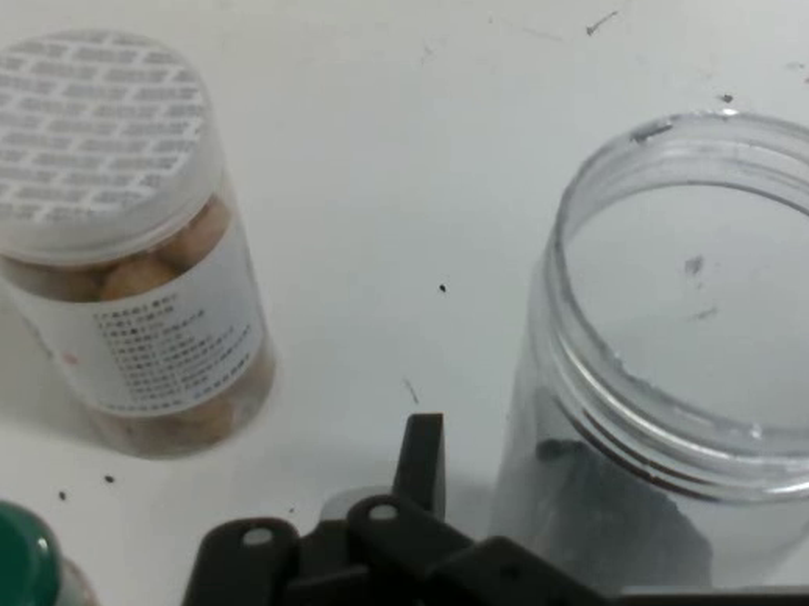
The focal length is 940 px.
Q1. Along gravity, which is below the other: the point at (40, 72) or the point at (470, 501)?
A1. the point at (470, 501)

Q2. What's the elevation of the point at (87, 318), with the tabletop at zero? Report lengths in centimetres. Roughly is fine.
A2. 8cm

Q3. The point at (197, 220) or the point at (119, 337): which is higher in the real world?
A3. the point at (197, 220)

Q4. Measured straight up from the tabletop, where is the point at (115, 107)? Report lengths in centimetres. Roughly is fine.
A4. 12cm

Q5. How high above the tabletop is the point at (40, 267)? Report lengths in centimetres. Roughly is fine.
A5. 10cm

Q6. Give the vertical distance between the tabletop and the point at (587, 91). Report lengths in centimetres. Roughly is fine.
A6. 0cm

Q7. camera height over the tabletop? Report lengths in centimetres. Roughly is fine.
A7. 29cm

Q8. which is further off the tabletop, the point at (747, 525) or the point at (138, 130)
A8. the point at (747, 525)

